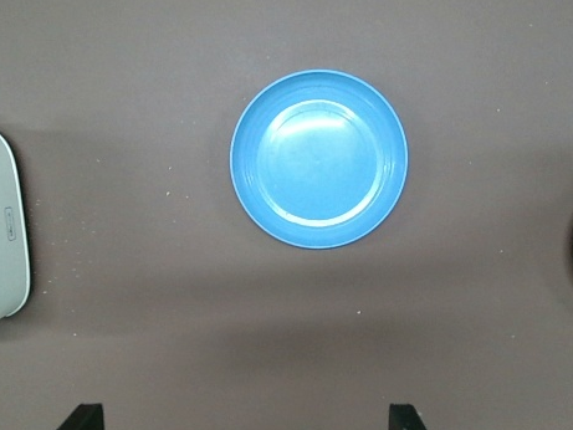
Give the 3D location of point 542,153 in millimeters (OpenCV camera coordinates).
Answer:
(296, -71, 562)

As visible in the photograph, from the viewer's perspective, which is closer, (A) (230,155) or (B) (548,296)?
(A) (230,155)

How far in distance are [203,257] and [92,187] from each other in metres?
0.155

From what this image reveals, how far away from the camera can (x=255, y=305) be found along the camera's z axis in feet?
1.913

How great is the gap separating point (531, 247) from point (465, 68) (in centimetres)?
22.4

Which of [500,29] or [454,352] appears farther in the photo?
[454,352]

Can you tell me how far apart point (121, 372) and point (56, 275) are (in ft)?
0.475

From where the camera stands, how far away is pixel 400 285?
0.580m

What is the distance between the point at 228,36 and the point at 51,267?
0.347 m

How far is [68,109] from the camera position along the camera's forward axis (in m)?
0.558

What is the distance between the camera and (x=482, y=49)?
1.802 ft

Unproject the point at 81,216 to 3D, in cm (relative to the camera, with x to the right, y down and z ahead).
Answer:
(-24.6, 0.3, 57.2)

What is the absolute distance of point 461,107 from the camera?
1.826ft

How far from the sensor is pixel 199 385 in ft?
1.951

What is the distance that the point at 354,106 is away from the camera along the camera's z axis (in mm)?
545

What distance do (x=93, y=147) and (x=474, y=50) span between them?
1.476ft

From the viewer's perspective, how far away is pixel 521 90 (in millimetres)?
554

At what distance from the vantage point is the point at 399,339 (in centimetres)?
58.7

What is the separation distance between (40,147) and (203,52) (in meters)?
0.222

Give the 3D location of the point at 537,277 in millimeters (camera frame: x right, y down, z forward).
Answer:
(302, 76, 579)

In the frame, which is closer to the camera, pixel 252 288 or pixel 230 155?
pixel 230 155
